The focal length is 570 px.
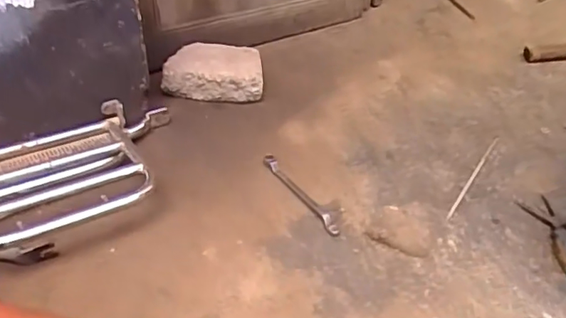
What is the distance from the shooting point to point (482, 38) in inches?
61.33

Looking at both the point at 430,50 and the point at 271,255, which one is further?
the point at 430,50

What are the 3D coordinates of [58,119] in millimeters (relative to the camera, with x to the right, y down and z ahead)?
(-414, -72, 1009)

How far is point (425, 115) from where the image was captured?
4.123 feet

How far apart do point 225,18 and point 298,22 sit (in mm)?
211

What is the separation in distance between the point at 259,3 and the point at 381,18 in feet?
1.44

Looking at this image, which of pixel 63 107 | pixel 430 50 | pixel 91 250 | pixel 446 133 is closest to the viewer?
pixel 91 250

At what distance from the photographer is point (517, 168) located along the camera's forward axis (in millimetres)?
1124

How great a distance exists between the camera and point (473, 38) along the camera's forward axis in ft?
5.19

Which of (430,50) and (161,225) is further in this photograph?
(430,50)

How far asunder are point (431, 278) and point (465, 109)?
19.98 inches

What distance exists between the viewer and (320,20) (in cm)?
150.1

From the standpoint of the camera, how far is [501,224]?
100.1cm

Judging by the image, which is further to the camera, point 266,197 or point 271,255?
point 266,197

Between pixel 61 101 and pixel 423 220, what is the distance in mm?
678

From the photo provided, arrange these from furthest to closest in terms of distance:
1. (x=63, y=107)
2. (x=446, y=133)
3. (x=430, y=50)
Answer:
(x=430, y=50) > (x=446, y=133) > (x=63, y=107)

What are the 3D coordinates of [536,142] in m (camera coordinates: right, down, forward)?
(0.520, -0.035, 1.214)

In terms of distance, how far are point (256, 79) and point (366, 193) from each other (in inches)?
14.27

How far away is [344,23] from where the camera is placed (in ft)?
5.03

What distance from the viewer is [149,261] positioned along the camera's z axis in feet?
2.96

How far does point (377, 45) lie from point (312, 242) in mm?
752

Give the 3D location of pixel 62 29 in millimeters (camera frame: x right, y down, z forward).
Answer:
(-380, -223, 940)

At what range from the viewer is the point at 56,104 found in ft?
3.27
